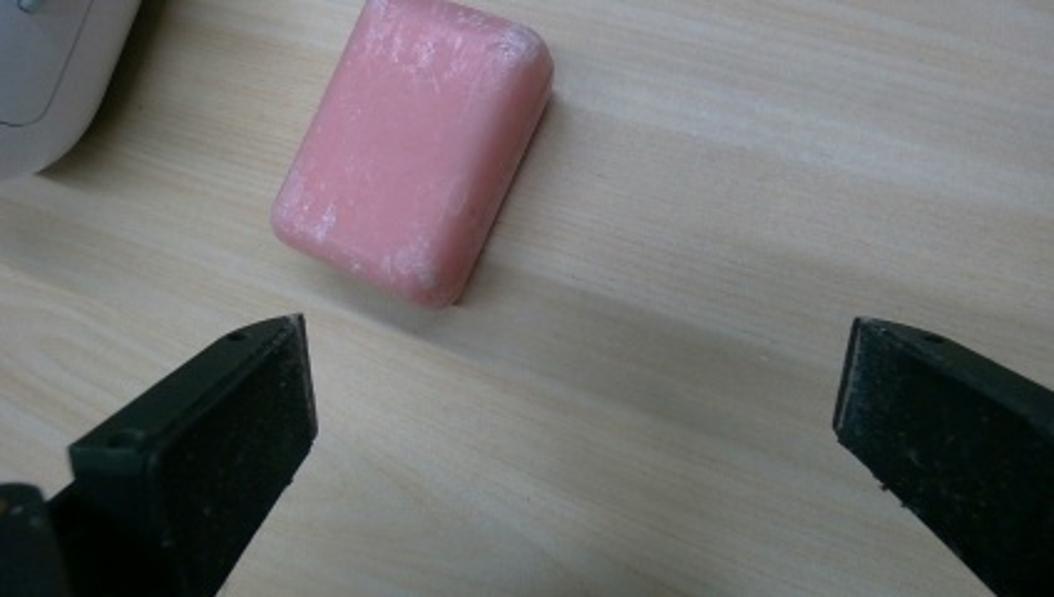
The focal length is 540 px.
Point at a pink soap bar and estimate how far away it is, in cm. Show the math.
Position in the image: (436, 93)
Edge pixels: (324, 99), (508, 181)
Size in pixels = sqrt((508 - 324)^2 + (181 - 99)^2) = 201 px
Real size ≈ 5.3 cm
Depth = focal length * real size / size in pixels = 540 * 5.3 / 201 = 14.2 cm
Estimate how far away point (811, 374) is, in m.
0.14
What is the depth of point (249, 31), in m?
0.18
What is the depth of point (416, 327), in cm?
16.1
